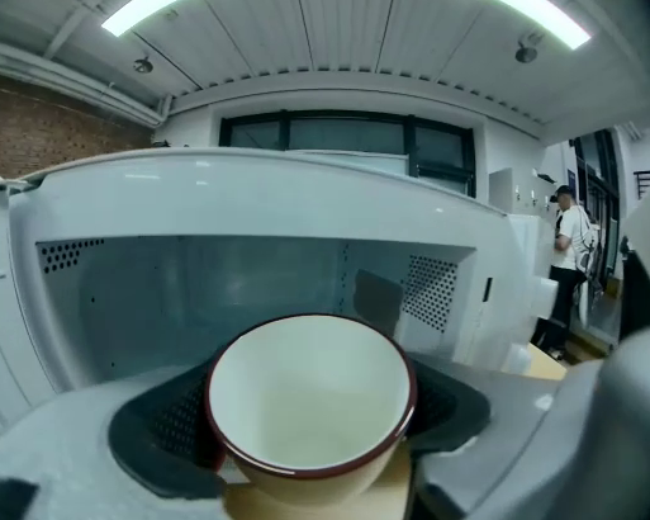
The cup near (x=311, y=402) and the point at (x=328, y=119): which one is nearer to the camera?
cup near (x=311, y=402)
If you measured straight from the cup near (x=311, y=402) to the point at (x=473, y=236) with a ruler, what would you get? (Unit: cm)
14.3
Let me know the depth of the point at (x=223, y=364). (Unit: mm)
70
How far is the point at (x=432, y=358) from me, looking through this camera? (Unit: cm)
16.4
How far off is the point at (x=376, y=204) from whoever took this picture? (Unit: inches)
3.5
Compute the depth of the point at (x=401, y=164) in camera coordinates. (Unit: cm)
233.0
